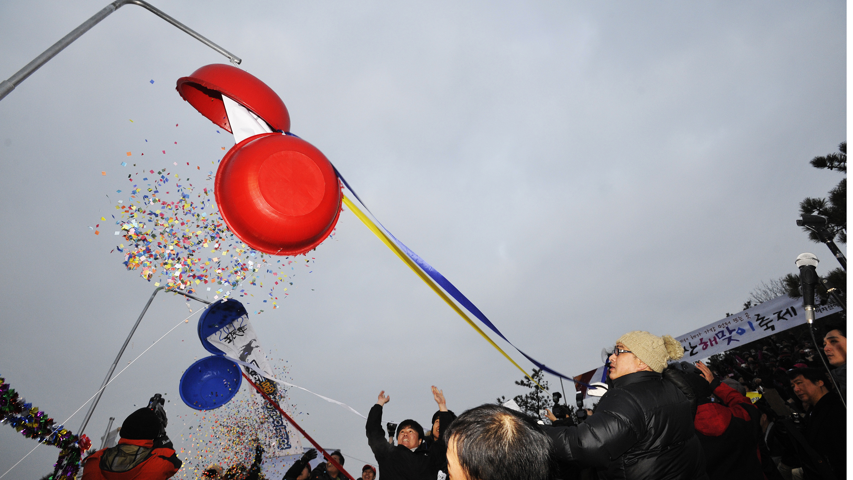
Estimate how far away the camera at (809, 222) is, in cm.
271.1
